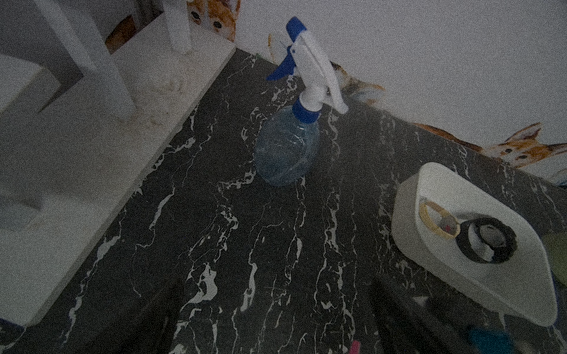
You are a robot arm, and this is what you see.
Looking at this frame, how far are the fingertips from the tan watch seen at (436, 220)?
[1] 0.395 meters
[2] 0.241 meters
[1]
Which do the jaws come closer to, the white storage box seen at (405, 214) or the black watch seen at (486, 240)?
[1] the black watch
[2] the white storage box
[2]
